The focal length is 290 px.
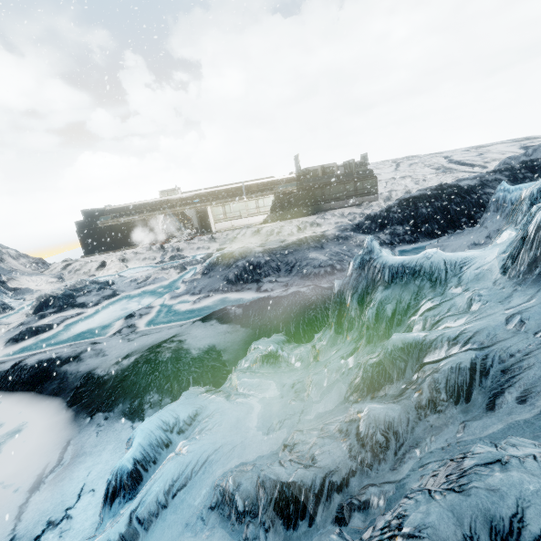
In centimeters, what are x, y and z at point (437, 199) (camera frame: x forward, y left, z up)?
(1964, -1135, 485)

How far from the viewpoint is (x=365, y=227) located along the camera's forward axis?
20.3 metres

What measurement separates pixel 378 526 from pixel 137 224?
110 ft

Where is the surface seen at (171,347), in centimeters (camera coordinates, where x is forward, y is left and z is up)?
(865, 292, -224)

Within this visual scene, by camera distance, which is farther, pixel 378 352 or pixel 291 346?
pixel 291 346

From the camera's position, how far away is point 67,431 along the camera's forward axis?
277 inches

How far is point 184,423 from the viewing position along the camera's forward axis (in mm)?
5502

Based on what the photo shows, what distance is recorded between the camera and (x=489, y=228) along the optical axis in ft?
42.5

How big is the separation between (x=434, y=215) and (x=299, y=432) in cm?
1879

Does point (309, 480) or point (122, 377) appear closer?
point (309, 480)

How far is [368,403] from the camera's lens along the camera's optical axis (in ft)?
10.1

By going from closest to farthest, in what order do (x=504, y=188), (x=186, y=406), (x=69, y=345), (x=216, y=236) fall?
(x=186, y=406), (x=69, y=345), (x=504, y=188), (x=216, y=236)

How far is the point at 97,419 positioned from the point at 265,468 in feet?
18.3

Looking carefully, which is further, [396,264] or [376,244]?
[376,244]

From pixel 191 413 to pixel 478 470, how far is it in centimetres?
533

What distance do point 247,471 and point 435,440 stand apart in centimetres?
256

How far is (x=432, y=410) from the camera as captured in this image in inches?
105

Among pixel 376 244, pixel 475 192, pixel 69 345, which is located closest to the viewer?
pixel 376 244

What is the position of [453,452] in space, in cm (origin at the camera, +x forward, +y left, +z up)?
(231, -144, -143)

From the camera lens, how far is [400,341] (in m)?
3.37

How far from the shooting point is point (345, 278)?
5.30 meters

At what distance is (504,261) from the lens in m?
3.26

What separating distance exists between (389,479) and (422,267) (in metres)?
2.67
